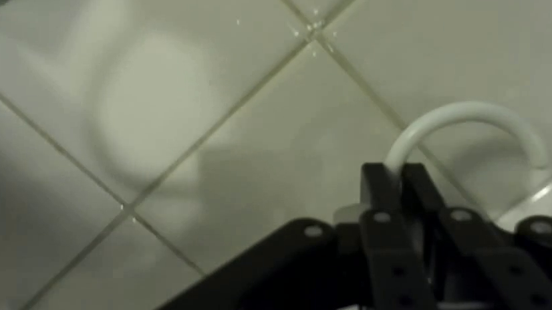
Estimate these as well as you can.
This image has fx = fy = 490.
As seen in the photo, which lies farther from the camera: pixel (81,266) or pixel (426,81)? pixel (81,266)
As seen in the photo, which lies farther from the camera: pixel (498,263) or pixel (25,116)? pixel (25,116)
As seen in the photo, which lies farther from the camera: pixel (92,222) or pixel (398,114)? pixel (92,222)
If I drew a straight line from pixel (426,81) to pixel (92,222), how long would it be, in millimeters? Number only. 155
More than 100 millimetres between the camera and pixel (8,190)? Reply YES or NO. YES.
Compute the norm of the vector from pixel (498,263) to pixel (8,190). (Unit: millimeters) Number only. 202
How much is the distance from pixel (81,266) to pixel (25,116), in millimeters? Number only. 72
